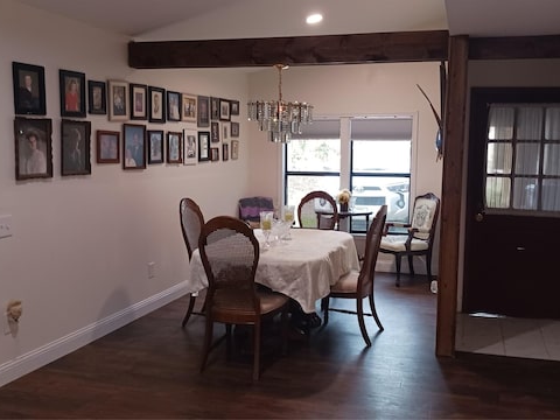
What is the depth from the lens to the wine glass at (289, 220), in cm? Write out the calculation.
Opposite edges: (289, 205), (288, 240)
True span parallel to the image plane ≈ 28.4 cm
Span in the image = √((289 − 288)² + (240 − 205)²) = 35 px
Focal length ≈ 600 px
Distance from the camera = focal length × true span / span in the image = 600 × 28.4 / 35 = 486.9 cm
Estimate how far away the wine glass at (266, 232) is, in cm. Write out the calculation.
Opposite edges: (266, 211), (267, 249)
True span parallel to the image plane ≈ 29.1 cm
Span in the image = √((267 − 266)² + (249 − 211)²) = 38 px
Distance from the camera = focal length × true span / span in the image = 600 × 29.1 / 38 = 459.5 cm
